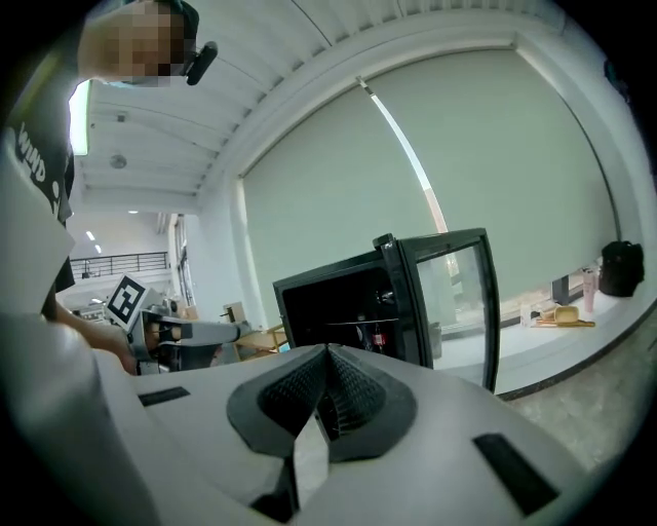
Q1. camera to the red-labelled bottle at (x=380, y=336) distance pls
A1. 54.1 centimetres.

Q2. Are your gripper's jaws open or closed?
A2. Closed, or nearly so

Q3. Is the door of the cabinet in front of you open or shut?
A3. Open

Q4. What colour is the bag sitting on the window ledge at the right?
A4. Black

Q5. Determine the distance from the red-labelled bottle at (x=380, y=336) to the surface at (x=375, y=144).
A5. 121.3 centimetres.

